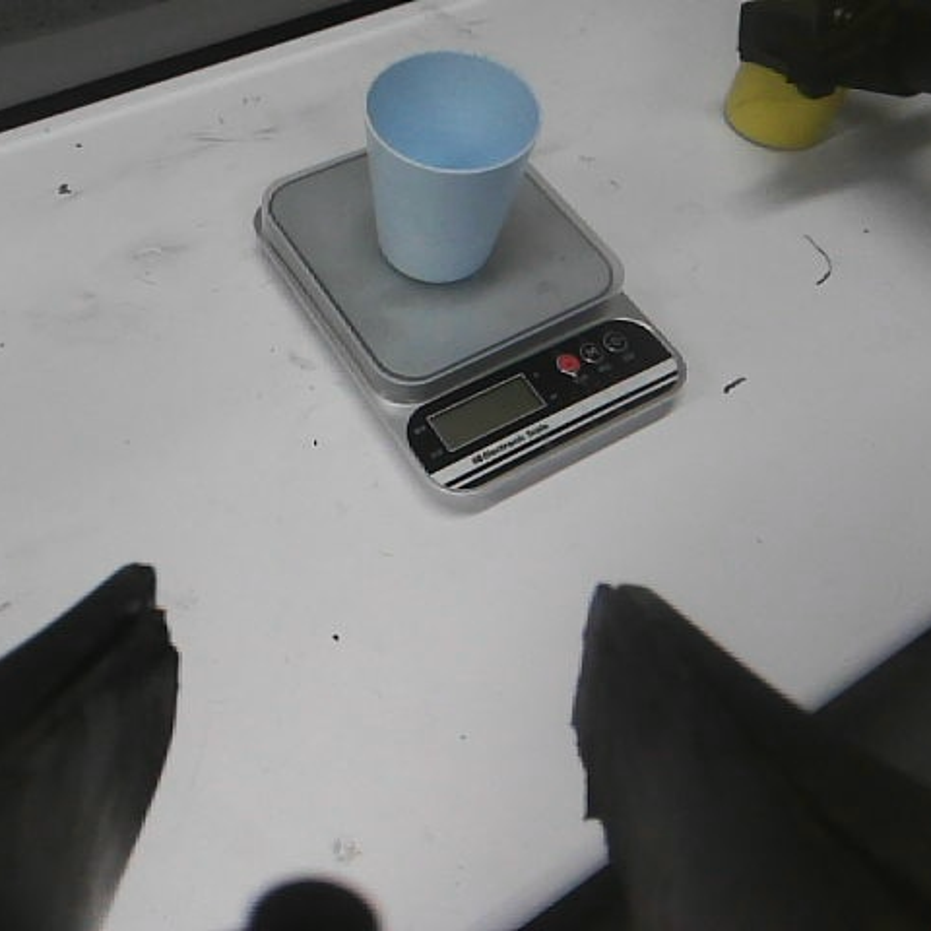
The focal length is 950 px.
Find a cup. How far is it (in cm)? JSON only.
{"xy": [452, 115], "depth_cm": 43.2}
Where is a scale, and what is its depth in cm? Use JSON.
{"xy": [499, 377], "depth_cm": 45.0}
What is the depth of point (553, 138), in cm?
57.9
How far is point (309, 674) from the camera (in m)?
0.39
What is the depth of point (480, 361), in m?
0.44
